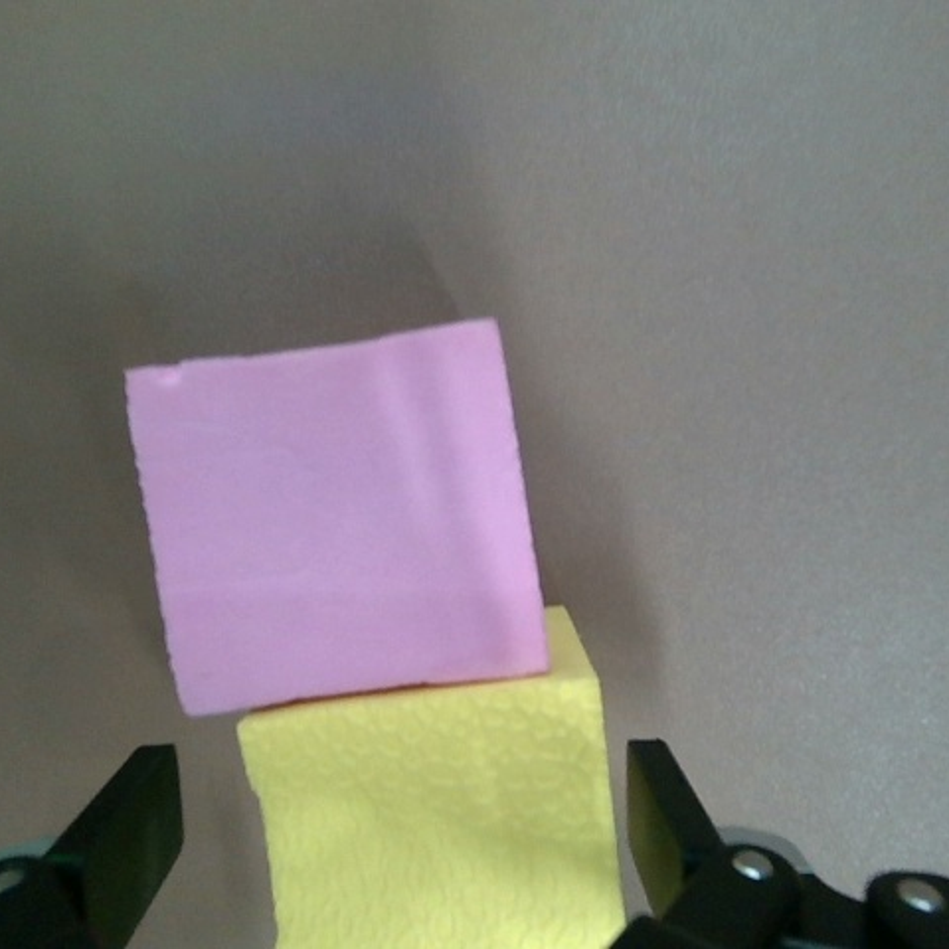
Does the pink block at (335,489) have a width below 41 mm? no
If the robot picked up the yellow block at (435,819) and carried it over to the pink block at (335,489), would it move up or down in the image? up
